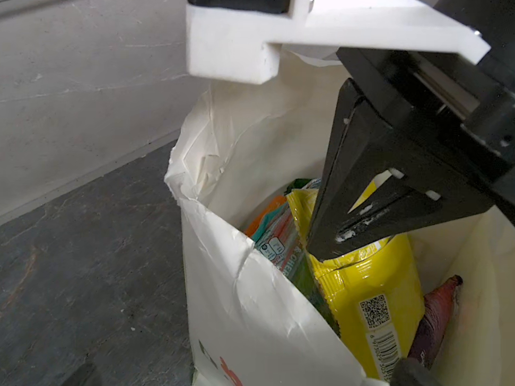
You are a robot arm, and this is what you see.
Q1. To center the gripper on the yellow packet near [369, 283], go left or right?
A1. Right

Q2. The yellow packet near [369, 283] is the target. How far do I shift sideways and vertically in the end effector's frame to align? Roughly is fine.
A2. 7 centimetres right and 5 centimetres down

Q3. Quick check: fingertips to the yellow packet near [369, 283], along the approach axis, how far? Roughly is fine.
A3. 10 centimetres

